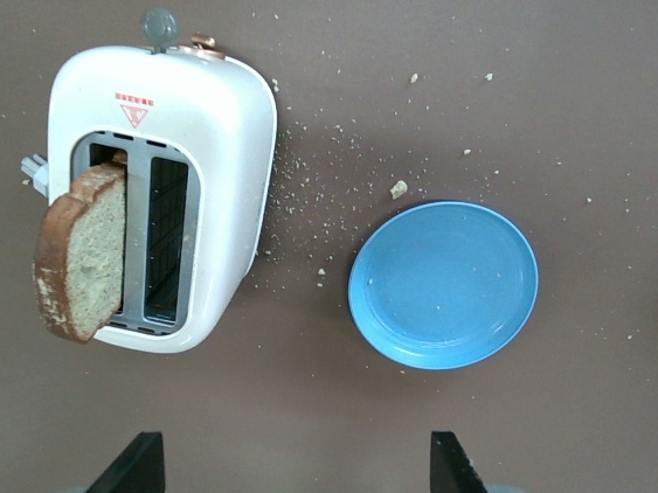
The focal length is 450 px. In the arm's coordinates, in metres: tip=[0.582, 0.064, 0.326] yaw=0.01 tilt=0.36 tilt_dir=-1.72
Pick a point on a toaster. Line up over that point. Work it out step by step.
Toaster: pixel (189, 112)
Going straight down, the gripper lands at: (334, 191)
Error right in the image: about -0.084 m
Error up in the image: about 0.097 m
Image right, in the arm's axes = (cos(yaw), sin(yaw)) = (cos(0.01), sin(0.01)) = (1.000, 0.010)
Image up, in the arm's axes = (-sin(yaw), cos(yaw)) = (-0.010, 1.000)
Move = error right * image right + error up * image up = -0.084 * (1.000, 0.010) + 0.097 * (-0.010, 1.000) = (-0.085, 0.096) m
Goal = tip + move = (0.582, 0.064) + (-0.085, 0.096) = (0.497, 0.160) m
Length of the move = sqrt((-0.085)^2 + 0.096^2) = 0.128 m
Lined up before the move (within 0.02 m)? 0.128 >= 0.02, so no
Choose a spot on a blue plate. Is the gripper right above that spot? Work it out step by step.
Blue plate: pixel (444, 279)
Going straight down, the gripper lands at: (334, 191)
Error right in the image: about 0.118 m
Error up in the image: about -0.096 m
Image right, in the arm's axes = (cos(yaw), sin(yaw)) = (cos(0.01), sin(0.01)) = (1.000, 0.010)
Image up, in the arm's axes = (-sin(yaw), cos(yaw)) = (-0.010, 1.000)
Move = error right * image right + error up * image up = 0.118 * (1.000, 0.010) + (-0.096) * (-0.010, 1.000) = (0.119, -0.095) m
Goal = tip + move = (0.582, 0.064) + (0.119, -0.095) = (0.701, -0.031) m
Length of the move = sqrt(0.119^2 + (-0.095)^2) = 0.152 m
Lined up (within 0.02 m)? 0.152 >= 0.02, so no
